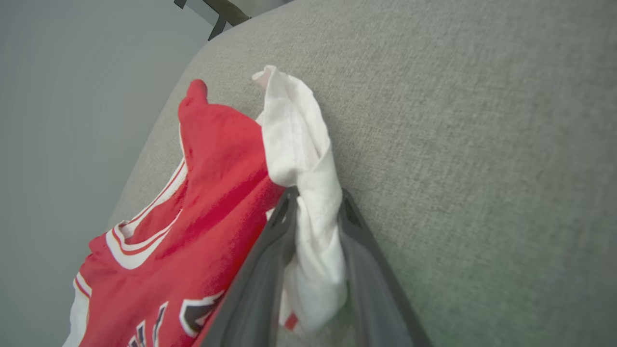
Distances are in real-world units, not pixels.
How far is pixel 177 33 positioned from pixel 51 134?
332mm

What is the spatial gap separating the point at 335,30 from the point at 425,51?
73mm

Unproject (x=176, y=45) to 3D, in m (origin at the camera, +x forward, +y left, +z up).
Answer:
(0.541, 0.305, 0.298)

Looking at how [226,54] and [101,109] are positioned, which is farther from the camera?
[101,109]

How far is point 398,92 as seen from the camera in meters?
0.117

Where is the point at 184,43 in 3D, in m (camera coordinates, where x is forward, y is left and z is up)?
(0.551, 0.291, 0.306)

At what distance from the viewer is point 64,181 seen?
0.475 metres

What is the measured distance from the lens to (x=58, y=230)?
48.8 cm

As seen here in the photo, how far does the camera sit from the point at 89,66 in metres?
0.451

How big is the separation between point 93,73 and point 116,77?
39 millimetres

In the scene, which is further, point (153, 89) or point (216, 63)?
point (153, 89)

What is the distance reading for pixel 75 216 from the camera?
504 mm

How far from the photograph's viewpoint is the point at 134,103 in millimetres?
520

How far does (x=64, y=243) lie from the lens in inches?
19.74

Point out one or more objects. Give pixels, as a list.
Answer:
- white sleeve (308, 145)

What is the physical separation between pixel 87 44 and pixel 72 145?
0.205 metres

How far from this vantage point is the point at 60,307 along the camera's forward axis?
51.8 centimetres

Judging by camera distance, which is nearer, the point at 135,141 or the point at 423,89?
the point at 423,89
